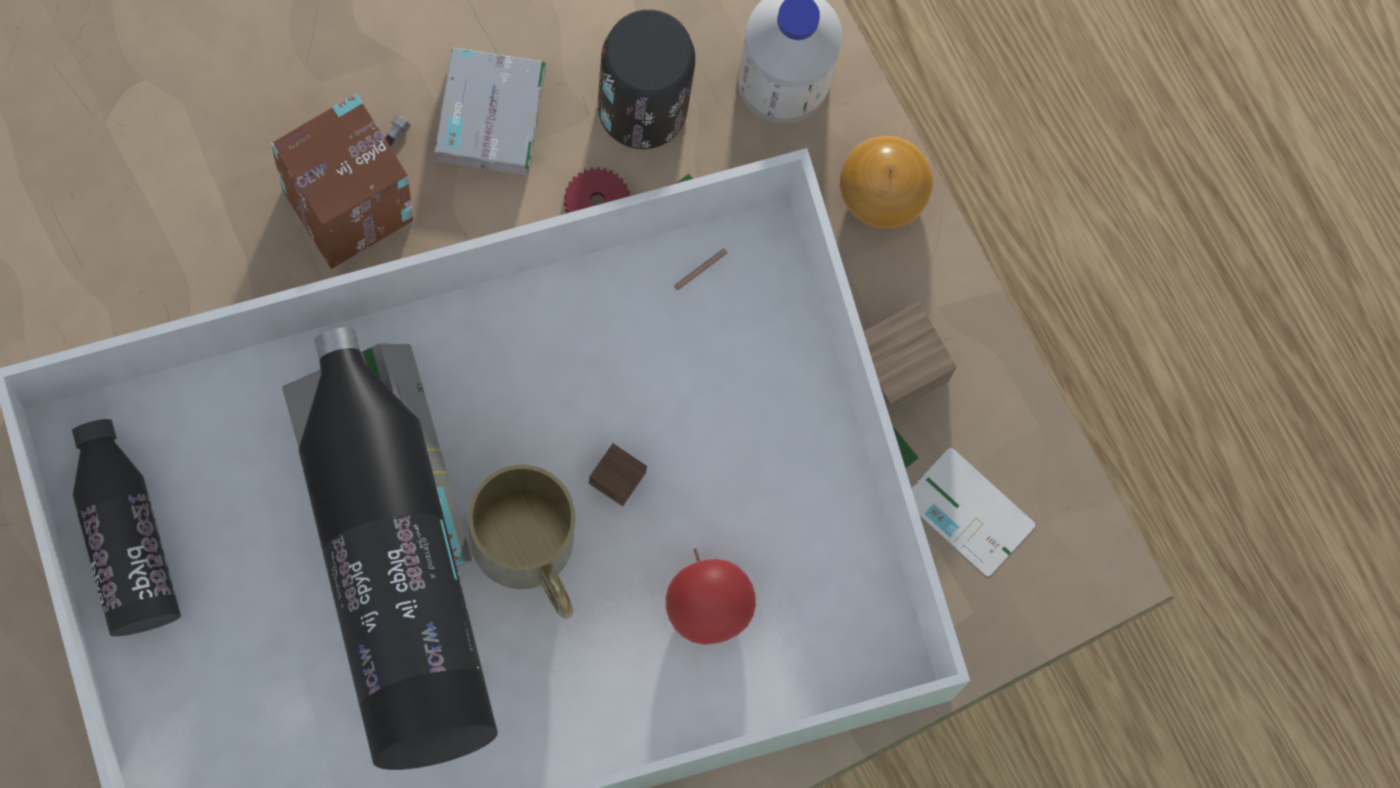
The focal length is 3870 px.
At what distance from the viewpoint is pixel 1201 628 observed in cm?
351.8

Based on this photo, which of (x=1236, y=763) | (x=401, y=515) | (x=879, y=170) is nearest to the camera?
(x=401, y=515)

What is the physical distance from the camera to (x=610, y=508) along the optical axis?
283.9 centimetres

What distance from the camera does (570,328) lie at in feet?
9.40

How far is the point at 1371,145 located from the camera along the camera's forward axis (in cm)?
361.5

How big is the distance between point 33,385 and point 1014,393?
0.72 meters

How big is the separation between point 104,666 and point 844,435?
22.29 inches

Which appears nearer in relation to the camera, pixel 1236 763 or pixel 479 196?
pixel 479 196

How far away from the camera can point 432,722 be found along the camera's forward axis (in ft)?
8.56

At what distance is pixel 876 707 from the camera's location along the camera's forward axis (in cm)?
270.2

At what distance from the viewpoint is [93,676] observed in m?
2.78

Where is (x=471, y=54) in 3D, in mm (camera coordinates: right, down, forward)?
(-170, -253, 2876)

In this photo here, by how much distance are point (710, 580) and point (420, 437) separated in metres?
0.24

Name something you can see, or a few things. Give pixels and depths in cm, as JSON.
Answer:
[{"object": "bottle", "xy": [391, 568], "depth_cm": 264.5}, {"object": "box", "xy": [490, 111], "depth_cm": 286.8}]

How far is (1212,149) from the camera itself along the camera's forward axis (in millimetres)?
3607

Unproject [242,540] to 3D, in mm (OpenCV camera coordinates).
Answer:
(-334, 107, 2822)

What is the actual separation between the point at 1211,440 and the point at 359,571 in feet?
3.76

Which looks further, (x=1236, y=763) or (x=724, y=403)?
(x=1236, y=763)
